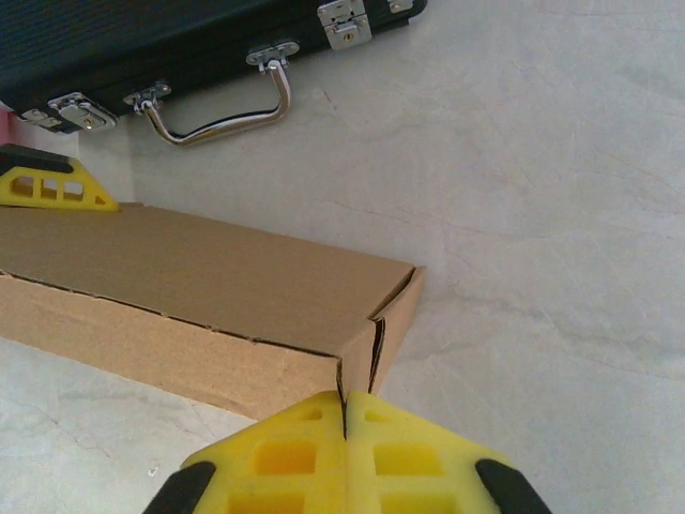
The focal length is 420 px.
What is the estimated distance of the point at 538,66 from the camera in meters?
0.257

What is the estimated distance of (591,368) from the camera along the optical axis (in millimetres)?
230

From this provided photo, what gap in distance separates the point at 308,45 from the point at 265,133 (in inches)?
2.54

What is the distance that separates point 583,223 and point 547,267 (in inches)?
1.28

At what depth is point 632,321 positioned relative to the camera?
0.747 feet

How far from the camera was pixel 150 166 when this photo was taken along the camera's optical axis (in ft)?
1.044

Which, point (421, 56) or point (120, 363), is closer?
point (120, 363)

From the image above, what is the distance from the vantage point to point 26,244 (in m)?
0.159

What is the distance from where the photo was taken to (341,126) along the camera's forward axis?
11.17 inches

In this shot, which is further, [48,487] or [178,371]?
[48,487]

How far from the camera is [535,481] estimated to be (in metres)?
0.229

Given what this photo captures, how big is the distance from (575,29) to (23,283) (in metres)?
0.311

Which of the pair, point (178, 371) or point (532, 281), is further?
point (532, 281)

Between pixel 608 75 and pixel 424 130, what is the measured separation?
11.0cm

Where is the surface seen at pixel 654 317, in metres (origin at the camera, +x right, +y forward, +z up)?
(0.172, 0.225, -0.032)

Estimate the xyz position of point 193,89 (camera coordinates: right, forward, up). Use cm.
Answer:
(-10.5, 30.4, 12.3)

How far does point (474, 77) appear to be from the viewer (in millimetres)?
266
